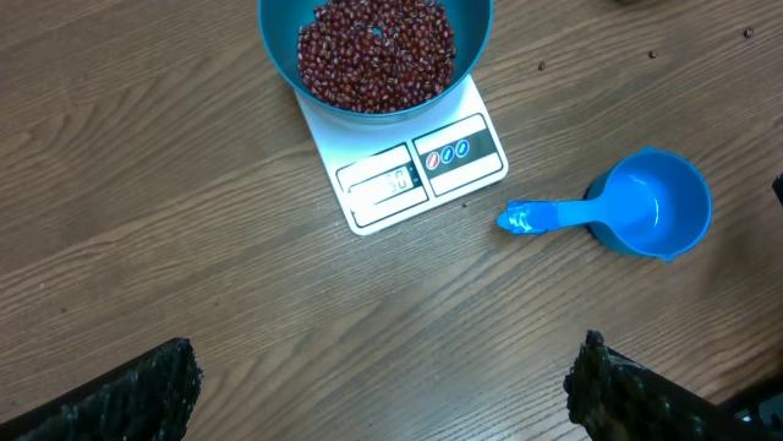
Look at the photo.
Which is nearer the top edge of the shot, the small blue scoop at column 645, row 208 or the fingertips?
the small blue scoop at column 645, row 208
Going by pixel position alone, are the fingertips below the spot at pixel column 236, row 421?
no
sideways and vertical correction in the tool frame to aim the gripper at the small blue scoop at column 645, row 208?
23.4 centimetres right, then 7.8 centimetres down
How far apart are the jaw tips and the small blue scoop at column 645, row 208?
36.1 centimetres
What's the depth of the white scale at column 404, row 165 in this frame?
35.3 centimetres
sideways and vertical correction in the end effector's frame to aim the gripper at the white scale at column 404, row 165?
1.0 centimetres right, then 3.9 centimetres down
